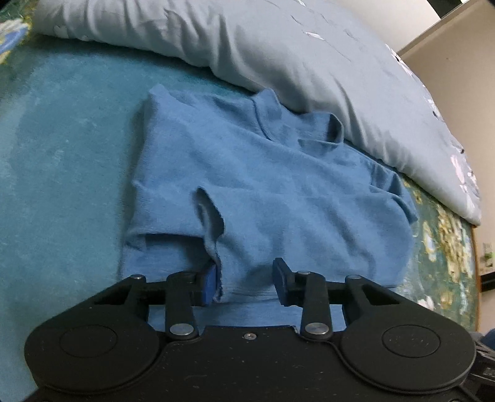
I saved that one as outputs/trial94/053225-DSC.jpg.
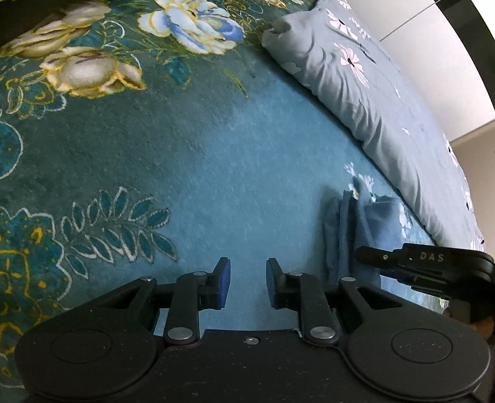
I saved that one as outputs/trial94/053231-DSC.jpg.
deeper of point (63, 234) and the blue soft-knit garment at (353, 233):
the blue soft-knit garment at (353, 233)
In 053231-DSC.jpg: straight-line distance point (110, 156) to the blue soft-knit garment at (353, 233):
0.278 m
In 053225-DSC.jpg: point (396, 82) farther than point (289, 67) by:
0.254 m
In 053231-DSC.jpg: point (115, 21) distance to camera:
0.233 m
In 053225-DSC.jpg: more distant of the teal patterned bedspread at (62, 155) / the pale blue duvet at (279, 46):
the pale blue duvet
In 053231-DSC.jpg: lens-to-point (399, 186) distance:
0.452 m
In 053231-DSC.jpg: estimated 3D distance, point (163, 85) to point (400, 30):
1.702 m
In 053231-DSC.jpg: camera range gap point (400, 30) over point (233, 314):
0.859 m
